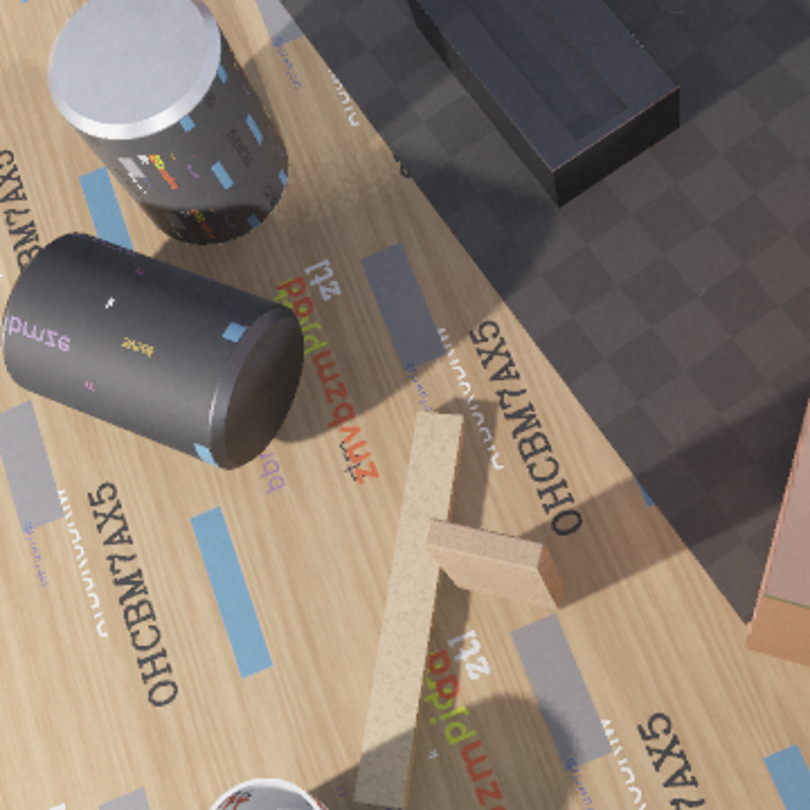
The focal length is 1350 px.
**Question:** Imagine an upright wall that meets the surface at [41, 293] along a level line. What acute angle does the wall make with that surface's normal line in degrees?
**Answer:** 4°

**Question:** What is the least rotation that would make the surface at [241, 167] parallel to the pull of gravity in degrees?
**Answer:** 0°

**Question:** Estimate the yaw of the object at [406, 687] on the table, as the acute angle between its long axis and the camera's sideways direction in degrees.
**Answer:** 81°

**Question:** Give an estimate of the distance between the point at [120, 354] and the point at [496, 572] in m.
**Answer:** 0.179 m

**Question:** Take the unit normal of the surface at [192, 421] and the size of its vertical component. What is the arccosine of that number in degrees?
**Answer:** 49°

